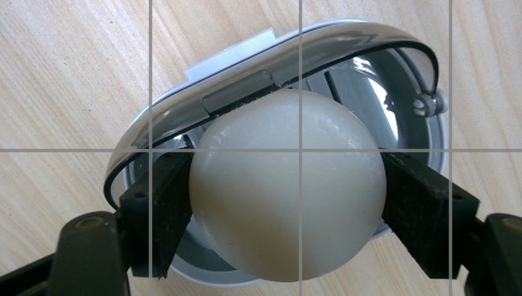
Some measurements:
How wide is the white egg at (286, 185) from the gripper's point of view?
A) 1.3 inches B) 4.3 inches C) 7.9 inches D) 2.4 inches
D
